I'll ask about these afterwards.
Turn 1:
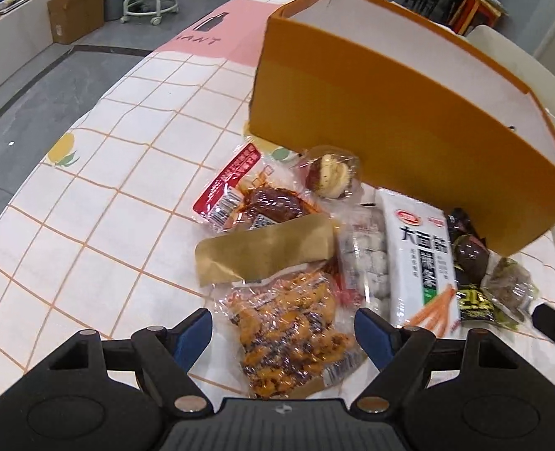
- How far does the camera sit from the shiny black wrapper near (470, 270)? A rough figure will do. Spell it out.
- twenty centimetres
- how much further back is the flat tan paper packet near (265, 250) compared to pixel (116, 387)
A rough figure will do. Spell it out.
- twelve centimetres
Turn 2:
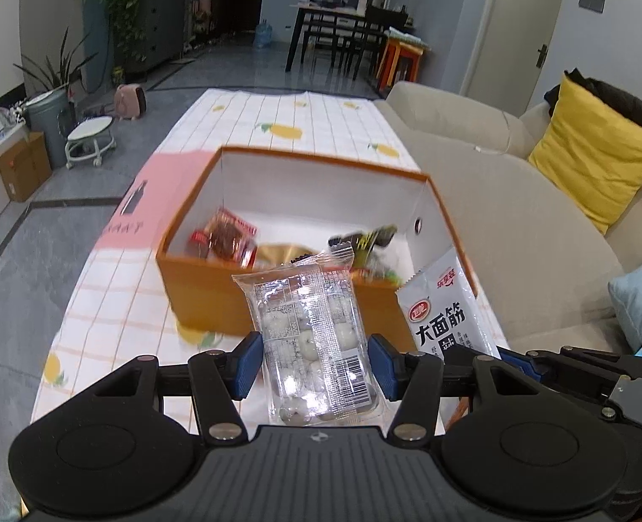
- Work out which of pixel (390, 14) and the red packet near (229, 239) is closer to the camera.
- the red packet near (229, 239)
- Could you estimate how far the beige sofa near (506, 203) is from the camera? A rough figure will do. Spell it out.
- sixty-five centimetres
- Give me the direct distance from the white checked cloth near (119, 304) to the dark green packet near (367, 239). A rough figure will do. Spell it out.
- thirty-two centimetres
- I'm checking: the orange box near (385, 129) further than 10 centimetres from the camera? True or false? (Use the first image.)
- true
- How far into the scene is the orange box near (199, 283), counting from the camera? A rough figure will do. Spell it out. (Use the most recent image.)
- twenty-six centimetres
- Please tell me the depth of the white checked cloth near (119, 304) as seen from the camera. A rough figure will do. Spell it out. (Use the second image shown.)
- thirty-two centimetres
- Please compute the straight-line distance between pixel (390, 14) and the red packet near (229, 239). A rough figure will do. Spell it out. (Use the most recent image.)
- three hundred fifteen centimetres
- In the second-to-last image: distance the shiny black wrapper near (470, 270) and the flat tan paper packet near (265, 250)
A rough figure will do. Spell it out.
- sixteen centimetres
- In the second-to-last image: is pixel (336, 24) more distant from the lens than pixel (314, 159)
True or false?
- true
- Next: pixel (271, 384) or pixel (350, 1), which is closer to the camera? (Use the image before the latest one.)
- pixel (271, 384)
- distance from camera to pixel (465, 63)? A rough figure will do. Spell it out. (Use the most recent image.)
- one hundred ninety-six centimetres
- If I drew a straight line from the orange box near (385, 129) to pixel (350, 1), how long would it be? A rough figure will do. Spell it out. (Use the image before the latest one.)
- twenty-three centimetres
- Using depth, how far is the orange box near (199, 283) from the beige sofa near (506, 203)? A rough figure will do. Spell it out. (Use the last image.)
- sixty-nine centimetres
